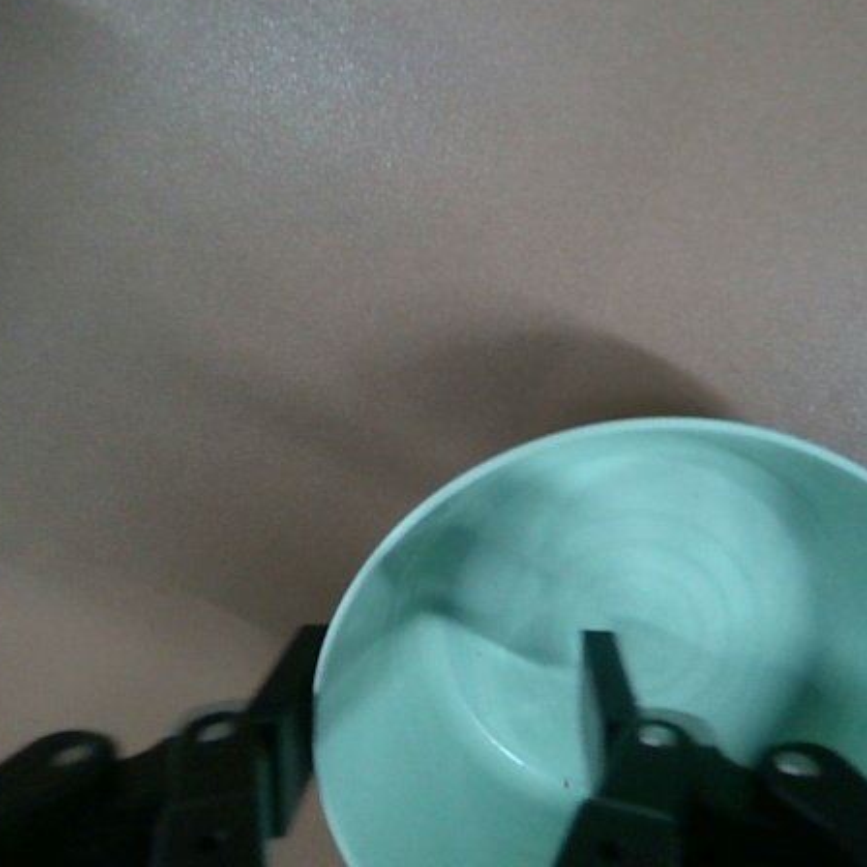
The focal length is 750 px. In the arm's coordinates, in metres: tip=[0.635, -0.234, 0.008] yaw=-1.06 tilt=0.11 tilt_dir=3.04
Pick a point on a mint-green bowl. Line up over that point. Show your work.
Mint-green bowl: pixel (782, 600)
Spot straight below the gripper: (459, 681)
Gap right in the image: about 0.071 m
Gap up in the image: about 0.020 m
Image right, in the arm's axes = (cos(yaw), sin(yaw)) = (cos(-1.06), sin(-1.06)) = (0.489, -0.872)
Image up, in the arm's axes = (-sin(yaw), cos(yaw)) = (0.872, 0.489)
Move = gap right * image right + gap up * image up = 0.071 * (0.489, -0.872) + 0.020 * (0.872, 0.489) = (0.052, -0.052) m
New position = tip + move = (0.635, -0.234) + (0.052, -0.052) = (0.687, -0.286) m
Distance to move = sqrt(0.052^2 + (-0.052)^2) = 0.074 m
Lined up before the move (within 0.02 m)? 0.074 >= 0.02, so no
